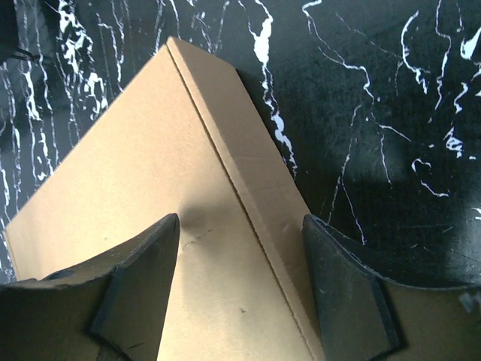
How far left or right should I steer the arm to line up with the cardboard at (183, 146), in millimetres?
left: 28 millimetres
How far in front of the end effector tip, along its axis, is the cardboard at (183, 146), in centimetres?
around 2.8 centimetres
